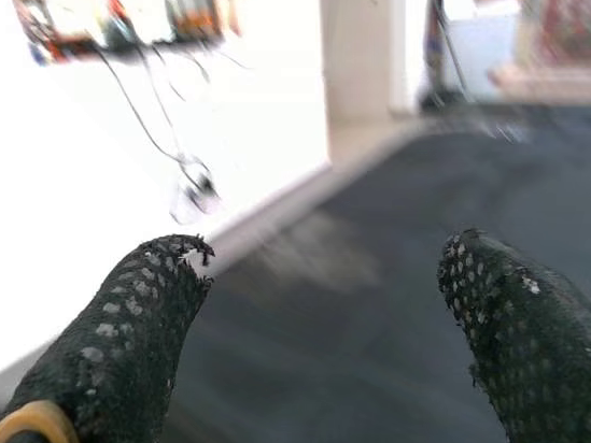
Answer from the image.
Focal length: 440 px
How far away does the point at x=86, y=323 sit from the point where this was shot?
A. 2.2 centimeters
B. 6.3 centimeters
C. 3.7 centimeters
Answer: B
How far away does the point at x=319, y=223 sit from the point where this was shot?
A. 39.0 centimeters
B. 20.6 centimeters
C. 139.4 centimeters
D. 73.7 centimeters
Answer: A
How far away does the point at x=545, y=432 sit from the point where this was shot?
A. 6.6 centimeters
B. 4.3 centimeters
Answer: A
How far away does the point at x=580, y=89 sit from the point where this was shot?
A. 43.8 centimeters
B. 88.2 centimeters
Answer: B
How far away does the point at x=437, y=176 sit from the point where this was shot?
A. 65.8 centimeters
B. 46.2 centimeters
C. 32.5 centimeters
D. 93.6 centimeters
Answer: B
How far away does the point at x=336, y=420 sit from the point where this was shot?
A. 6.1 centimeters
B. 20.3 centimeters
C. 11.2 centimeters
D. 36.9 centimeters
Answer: B
